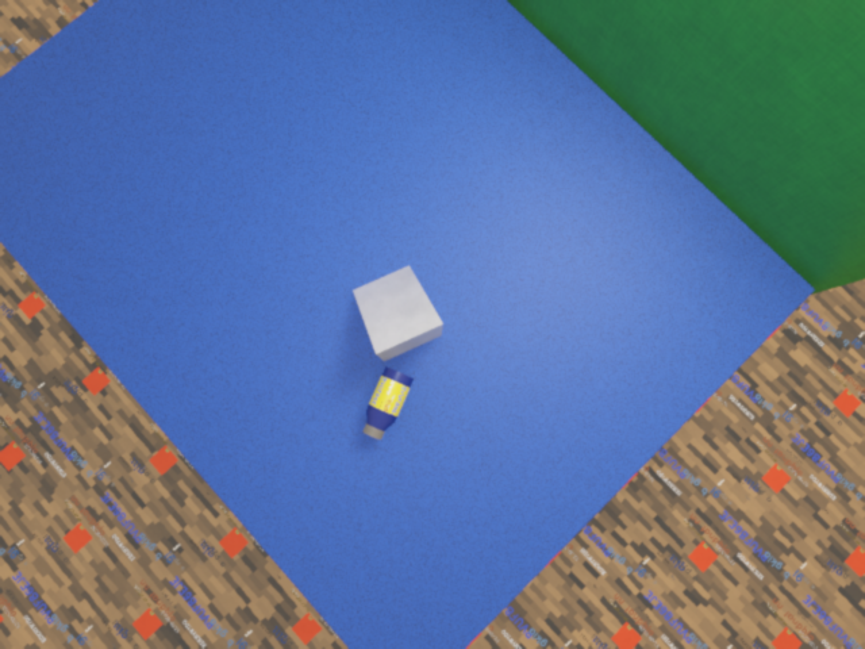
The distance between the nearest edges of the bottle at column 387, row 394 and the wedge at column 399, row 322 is 0.011 m.
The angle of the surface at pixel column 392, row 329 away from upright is 45 deg.
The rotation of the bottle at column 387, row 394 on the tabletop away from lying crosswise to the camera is 67 deg.
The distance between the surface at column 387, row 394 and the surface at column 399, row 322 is 0.109 m.
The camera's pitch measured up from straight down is 8 deg.
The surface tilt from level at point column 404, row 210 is 0 deg.
